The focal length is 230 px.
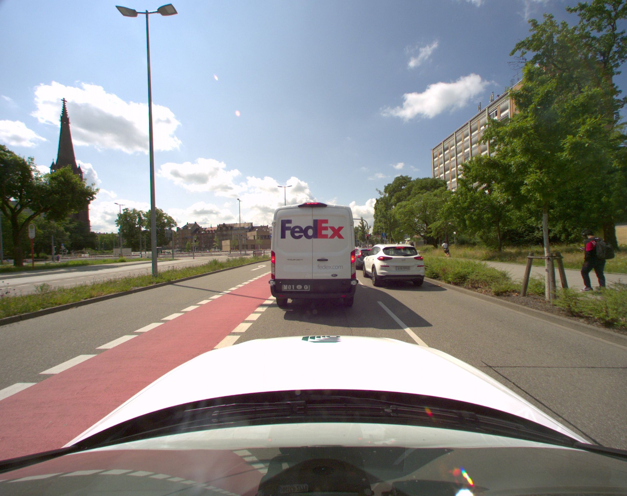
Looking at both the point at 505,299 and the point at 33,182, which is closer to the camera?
the point at 505,299

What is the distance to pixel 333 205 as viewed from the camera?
5.42 meters

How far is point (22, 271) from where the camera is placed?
17.8m

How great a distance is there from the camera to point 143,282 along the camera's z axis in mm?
9083

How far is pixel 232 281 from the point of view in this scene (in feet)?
34.9

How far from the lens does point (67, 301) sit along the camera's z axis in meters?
6.22

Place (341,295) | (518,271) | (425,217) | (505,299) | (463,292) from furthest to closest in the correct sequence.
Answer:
(425,217) → (518,271) → (463,292) → (505,299) → (341,295)

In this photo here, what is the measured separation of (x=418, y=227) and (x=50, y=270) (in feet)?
119

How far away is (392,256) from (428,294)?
70.2 inches

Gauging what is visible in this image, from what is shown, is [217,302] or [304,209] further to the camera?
[217,302]

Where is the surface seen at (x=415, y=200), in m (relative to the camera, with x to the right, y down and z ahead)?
(13.46, -6.27, 32.24)

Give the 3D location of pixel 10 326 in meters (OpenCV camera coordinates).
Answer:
(-6.20, 1.58, 4.72)

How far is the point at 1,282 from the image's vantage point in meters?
13.6

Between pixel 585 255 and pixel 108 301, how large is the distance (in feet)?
43.9

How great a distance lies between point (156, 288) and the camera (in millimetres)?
9159

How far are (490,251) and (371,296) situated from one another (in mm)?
14772

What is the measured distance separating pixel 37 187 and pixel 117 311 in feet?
87.8

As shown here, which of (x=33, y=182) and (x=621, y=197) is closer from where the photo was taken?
(x=621, y=197)

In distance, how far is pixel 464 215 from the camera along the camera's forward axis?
1689cm

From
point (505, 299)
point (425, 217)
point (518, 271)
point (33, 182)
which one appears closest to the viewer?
point (505, 299)

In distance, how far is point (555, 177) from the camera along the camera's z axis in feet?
17.2

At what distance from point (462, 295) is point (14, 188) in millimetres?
34408

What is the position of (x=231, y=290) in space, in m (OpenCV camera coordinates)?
(-3.17, 1.57, 8.64)
